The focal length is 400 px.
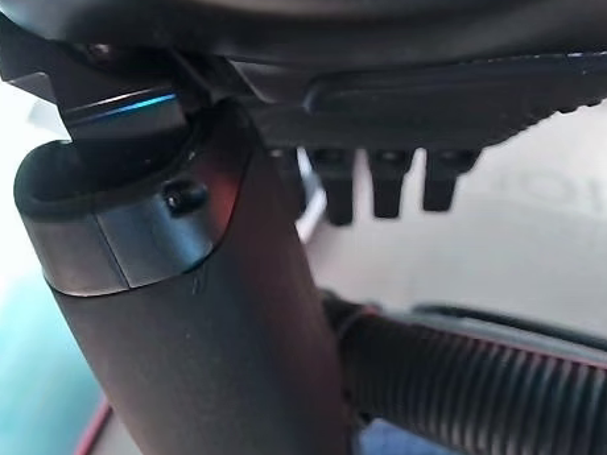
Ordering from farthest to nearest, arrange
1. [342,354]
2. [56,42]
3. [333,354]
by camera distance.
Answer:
[342,354] → [333,354] → [56,42]

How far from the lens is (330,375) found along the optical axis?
0.084 metres

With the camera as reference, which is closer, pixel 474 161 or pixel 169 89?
pixel 169 89

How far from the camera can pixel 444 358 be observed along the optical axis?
0.332 feet

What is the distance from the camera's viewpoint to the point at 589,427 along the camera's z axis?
8.3 cm

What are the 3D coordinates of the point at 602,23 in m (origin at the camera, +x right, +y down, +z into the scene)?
(0.036, -0.025, 0.048)

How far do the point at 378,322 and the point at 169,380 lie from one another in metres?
0.063

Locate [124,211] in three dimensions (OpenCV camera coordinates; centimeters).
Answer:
(-2.4, -0.2, 5.6)

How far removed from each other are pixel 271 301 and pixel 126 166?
3.0 cm

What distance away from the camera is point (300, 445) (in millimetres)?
74

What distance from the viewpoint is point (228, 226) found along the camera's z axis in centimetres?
6.2

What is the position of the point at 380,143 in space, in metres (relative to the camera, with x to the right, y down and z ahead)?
(0.016, -0.018, 0.085)

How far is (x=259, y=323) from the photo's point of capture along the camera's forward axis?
67 mm

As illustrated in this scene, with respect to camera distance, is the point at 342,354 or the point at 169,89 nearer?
the point at 169,89

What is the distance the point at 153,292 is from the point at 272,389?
0.027 metres

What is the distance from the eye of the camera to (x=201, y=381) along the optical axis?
0.066 meters

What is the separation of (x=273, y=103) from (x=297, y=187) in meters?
0.065

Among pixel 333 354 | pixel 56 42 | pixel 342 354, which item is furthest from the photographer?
pixel 342 354

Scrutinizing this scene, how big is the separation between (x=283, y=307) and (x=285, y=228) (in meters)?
0.014

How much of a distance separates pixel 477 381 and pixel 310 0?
9.2cm

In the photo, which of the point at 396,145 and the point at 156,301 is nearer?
the point at 156,301

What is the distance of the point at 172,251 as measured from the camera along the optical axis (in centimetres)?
5.8

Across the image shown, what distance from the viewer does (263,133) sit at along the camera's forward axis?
8.5cm
